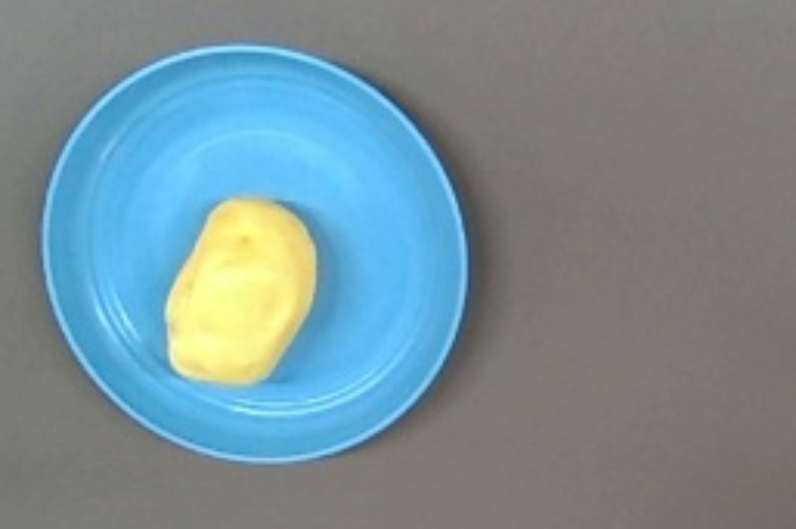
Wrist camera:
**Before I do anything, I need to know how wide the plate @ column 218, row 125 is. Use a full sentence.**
Measured across, the plate @ column 218, row 125 comes to 201mm.

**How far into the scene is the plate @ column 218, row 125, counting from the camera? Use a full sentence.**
The estimated depth of the plate @ column 218, row 125 from the camera is 563mm.

